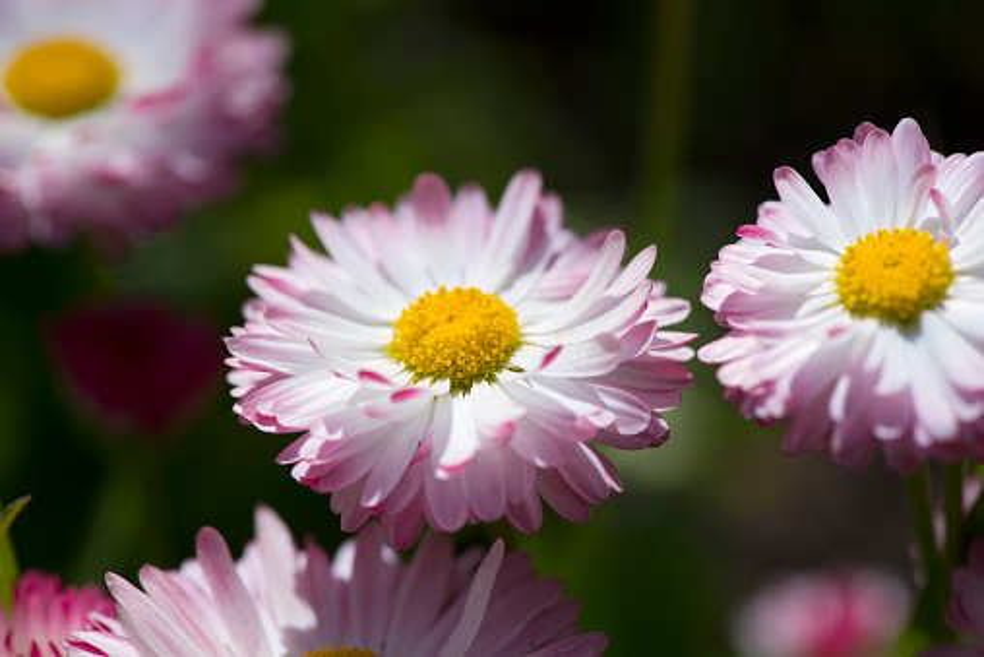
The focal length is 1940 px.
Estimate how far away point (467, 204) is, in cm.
19.2
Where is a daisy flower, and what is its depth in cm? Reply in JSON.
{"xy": [460, 361], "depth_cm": 17.0}
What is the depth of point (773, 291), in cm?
15.7
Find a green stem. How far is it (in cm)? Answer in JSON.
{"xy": [930, 559], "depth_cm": 16.8}
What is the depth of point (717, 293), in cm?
15.8
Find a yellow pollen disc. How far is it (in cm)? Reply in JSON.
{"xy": [456, 338], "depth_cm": 16.9}
